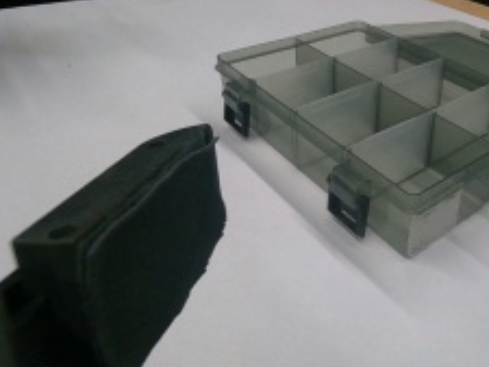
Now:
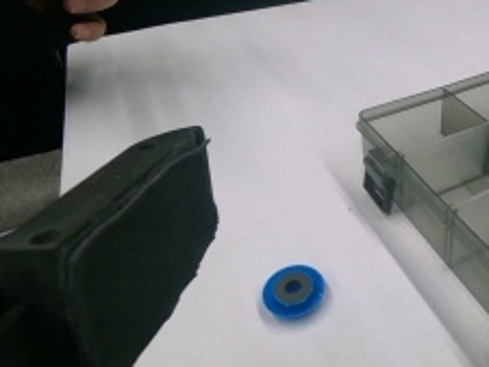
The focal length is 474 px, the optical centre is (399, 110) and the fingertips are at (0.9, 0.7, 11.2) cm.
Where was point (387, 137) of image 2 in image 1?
[243, 72]
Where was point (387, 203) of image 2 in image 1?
[245, 128]
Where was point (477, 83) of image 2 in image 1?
[327, 35]
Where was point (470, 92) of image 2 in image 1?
[322, 42]
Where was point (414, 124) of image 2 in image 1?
[271, 67]
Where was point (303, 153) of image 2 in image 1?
[168, 101]
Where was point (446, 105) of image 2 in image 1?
[300, 52]
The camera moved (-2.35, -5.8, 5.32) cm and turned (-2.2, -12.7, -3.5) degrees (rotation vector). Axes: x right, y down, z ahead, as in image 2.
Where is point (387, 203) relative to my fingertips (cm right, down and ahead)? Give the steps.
Same point in image 1: (245, 128)
Lens distortion: small
With the camera's turn undone = (245, 128) rotated by (2.2, 12.7, 3.5) degrees = (355, 103)
Shift in y = 103 - 203 = -100 px
Pixels from centre = 103 - 110 = -7 px
Depth = (focal length · move down - pixels from centre · move ahead) / shift = (474 · (-5.8) - (-7) · 5.32) / (-100) = (-2749.2 - (-37.24)) / (-100) = -2711.96 / (-100) = 27.1 cm
Right of the camera = (x - centre x) · depth / focal length = (387 - 399) · 27.1 / 474 = -0.7 cm
Down from the camera = (y - centre y) · depth / focal length = (203 - 110) · 27.1 / 474 = 5.3 cm
From the fingertips = (right, down, depth) - fingertips = (-0.7, 5.3, 27.1) - (0.9, 0.7, 11.2) = (-1.6, 4.6, 15.9) cm
Between the fingers? no
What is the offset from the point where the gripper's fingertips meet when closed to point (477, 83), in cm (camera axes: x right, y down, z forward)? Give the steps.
Same point in image 1: (327, 35)
Lens distortion: small
With the camera's turn undone = (327, 35) rotated by (2.2, 12.7, 3.5) degrees = (438, 16)
Shift in y = 16 - 83 = -67 px
Pixels from centre = 16 - 110 = -94 px
Depth = (focal length · move down - pixels from centre · move ahead) / shift = (474 · (-5.8) - (-94) · 5.32) / (-67) = (-2749.2 - (-500.08)) / (-67) = -2249.12 / (-67) = 33.6 cm
Right of the camera = (x - centre x) · depth / focal length = (477 - 399) · 33.6 / 474 = 5.5 cm
Down from the camera = (y - centre y) · depth / focal length = (83 - 110) · 33.6 / 474 = -1.9 cm
From the fingertips = (right, down, depth) - fingertips = (5.5, -1.9, 33.6) - (0.9, 0.7, 11.2) = (4.6, -2.6, 22.4) cm
Between the fingers? no
